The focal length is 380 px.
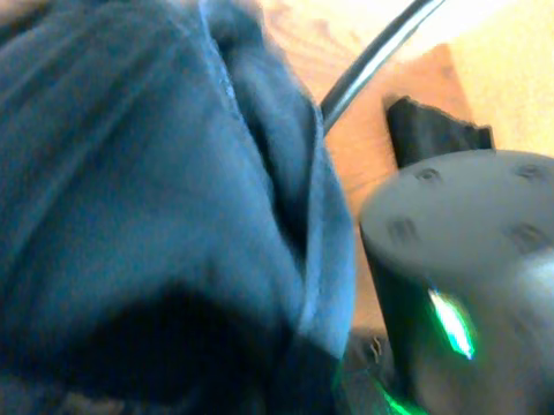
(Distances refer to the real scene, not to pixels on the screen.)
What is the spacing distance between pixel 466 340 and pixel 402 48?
0.657 meters

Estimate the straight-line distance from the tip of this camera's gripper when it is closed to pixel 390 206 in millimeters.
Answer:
43

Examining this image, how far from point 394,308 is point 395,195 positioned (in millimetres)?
33

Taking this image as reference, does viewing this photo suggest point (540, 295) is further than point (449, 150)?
No

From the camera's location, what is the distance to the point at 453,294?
0.069 m

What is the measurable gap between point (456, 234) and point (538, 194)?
0.022 m

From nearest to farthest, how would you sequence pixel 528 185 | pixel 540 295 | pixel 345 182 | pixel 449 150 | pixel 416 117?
pixel 540 295, pixel 528 185, pixel 345 182, pixel 416 117, pixel 449 150

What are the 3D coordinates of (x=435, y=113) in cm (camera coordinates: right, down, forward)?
(25.1, -14.8, 57.8)

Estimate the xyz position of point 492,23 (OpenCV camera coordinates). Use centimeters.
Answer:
(43.6, -37.3, 73.1)

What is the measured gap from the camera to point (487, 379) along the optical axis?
64 millimetres

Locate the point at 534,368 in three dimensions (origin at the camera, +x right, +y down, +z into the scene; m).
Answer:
(0.043, 0.027, 0.060)

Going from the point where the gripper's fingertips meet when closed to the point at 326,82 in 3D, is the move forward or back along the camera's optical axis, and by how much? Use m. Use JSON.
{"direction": "forward", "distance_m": 0.352}

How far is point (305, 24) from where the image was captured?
0.452 meters

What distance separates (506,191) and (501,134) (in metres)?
0.783

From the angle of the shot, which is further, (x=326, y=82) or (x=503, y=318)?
(x=326, y=82)

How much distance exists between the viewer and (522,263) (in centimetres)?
6.7

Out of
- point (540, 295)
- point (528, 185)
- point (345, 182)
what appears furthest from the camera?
point (345, 182)

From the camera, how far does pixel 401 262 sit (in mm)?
79

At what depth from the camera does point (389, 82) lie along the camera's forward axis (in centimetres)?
55.8

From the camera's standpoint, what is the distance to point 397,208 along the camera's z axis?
0.096 m

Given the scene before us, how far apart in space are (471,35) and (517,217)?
0.850 metres

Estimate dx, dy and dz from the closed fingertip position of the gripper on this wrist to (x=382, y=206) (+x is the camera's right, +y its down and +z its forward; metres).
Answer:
(0.024, -0.034, 0.004)

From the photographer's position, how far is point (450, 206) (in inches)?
3.50

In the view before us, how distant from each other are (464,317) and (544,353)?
0.043 ft

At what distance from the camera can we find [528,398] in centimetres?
6.0

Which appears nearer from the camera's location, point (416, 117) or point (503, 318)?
point (503, 318)
